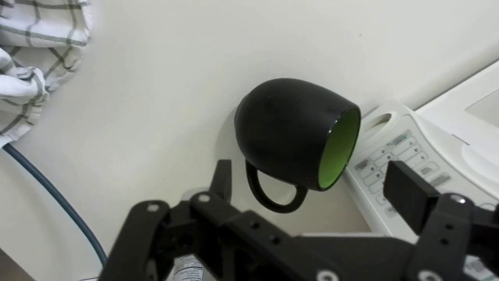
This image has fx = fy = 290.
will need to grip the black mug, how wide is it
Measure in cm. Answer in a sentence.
The black mug has a width of 11.8 centimetres.
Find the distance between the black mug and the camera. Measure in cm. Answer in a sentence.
In this image, the depth of the black mug is roughly 24.4 centimetres.
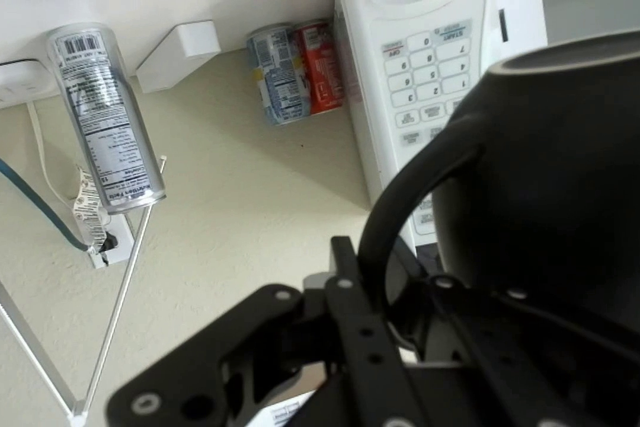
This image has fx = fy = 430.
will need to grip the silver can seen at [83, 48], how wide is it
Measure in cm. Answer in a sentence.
The silver can seen at [83, 48] has a width of 5.4 centimetres.
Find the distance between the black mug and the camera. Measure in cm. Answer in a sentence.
In this image, the depth of the black mug is roughly 11.6 centimetres.
